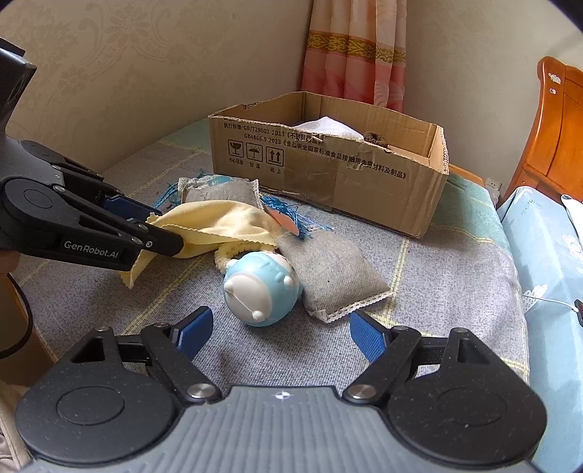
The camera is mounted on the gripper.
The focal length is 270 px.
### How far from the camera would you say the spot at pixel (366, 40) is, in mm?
Approx. 617 mm

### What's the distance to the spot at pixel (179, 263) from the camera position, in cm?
Approx. 21.2 cm

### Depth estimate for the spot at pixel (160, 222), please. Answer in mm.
Approx. 188 mm

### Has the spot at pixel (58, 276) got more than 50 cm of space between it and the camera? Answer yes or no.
No

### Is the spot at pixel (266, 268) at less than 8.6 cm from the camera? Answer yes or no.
No

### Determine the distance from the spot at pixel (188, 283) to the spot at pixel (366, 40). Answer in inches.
Approx. 33.7 in

